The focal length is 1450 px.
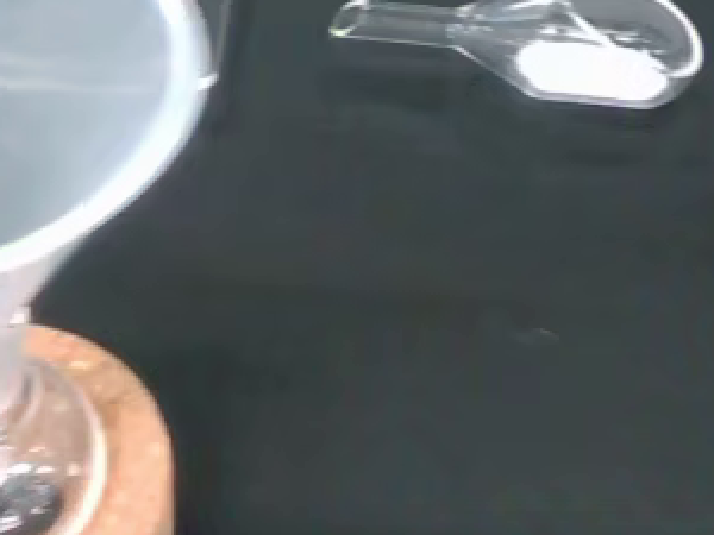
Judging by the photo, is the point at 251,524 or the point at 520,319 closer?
the point at 251,524

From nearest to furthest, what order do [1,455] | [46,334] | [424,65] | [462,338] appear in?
[1,455], [46,334], [462,338], [424,65]

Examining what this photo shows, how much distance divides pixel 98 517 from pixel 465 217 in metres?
0.14

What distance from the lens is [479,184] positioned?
40.8 centimetres

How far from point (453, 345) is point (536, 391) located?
2.4 centimetres

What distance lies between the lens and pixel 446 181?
407 millimetres

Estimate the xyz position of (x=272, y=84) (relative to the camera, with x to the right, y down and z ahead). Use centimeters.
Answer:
(-2.5, -5.3, 42.3)

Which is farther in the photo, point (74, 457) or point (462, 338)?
point (462, 338)

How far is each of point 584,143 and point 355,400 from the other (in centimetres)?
10.9

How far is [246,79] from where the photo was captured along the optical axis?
42.2 centimetres

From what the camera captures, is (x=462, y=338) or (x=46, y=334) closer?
(x=46, y=334)

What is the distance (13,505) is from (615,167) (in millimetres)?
202

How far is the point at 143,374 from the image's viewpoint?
0.37m

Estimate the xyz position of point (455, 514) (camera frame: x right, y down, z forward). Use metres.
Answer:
(0.024, 0.060, 0.351)

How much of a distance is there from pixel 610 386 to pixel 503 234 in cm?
5.3

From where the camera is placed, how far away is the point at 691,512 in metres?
0.36

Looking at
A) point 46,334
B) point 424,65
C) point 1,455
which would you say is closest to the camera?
point 1,455

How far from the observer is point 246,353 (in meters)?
0.37

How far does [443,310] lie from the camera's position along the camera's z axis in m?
0.38

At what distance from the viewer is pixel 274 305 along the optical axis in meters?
0.38

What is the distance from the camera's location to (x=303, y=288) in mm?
383

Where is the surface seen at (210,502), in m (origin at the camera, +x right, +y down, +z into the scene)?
(-0.035, 0.057, 0.347)

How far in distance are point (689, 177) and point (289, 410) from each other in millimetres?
137
